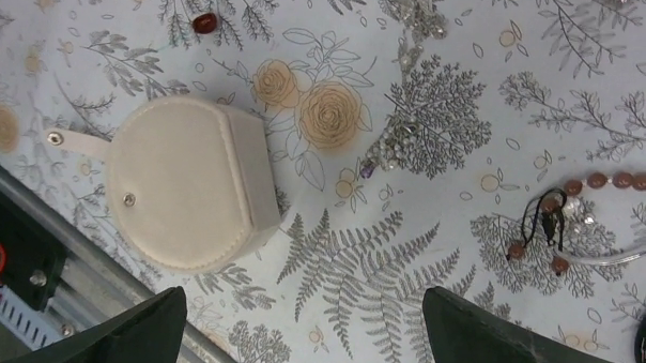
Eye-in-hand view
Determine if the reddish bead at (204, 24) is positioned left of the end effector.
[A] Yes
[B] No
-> A
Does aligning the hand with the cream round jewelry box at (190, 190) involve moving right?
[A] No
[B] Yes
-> A
